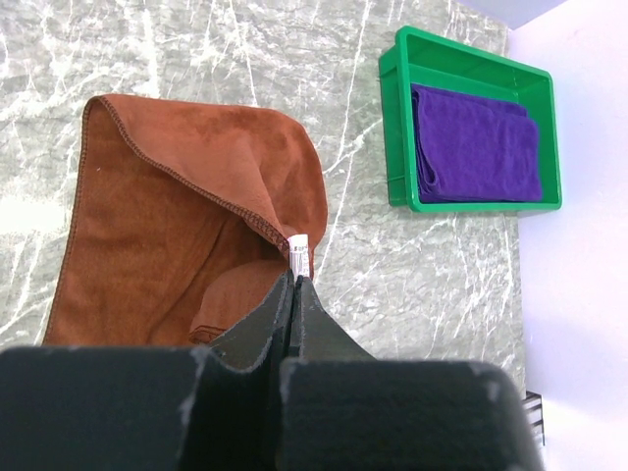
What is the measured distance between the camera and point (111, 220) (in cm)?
36.0

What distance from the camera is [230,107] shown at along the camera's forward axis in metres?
0.417

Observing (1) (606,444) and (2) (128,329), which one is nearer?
(2) (128,329)

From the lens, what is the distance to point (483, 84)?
66.4 cm

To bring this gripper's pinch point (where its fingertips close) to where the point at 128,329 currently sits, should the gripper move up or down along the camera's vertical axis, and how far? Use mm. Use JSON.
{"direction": "down", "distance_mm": 70}

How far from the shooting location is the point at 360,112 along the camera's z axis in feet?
1.745

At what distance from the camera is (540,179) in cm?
66.1

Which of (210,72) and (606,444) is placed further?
(606,444)

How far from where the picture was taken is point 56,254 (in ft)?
1.131

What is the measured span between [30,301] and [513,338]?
0.718 metres

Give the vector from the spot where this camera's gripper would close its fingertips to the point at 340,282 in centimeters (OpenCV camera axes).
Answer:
(4.2, 4.0, 35.2)

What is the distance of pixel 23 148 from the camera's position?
33.6 centimetres

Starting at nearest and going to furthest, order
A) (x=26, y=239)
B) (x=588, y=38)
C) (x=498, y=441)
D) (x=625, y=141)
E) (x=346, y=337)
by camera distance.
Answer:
(x=498, y=441) < (x=346, y=337) < (x=26, y=239) < (x=625, y=141) < (x=588, y=38)

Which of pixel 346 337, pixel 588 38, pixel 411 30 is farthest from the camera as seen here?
pixel 588 38

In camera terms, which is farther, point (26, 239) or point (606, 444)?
point (606, 444)

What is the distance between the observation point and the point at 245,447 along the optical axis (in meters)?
0.058

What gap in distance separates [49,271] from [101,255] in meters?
0.044

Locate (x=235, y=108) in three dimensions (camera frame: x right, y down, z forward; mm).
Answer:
(-84, -142, 418)

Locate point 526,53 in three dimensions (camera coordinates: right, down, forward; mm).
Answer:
(410, -354, 729)

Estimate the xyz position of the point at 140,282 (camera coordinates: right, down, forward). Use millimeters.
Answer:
(-168, 43, 375)

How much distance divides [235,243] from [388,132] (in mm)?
277

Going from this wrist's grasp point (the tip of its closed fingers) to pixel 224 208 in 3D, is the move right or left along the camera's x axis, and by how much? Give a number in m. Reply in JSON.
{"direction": "left", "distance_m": 0.088}

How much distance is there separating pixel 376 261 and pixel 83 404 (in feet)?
1.685

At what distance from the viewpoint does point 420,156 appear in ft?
1.650

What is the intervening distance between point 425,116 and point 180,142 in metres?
0.320

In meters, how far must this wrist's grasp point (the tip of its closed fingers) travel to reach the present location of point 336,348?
0.071

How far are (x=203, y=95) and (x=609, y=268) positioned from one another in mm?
669
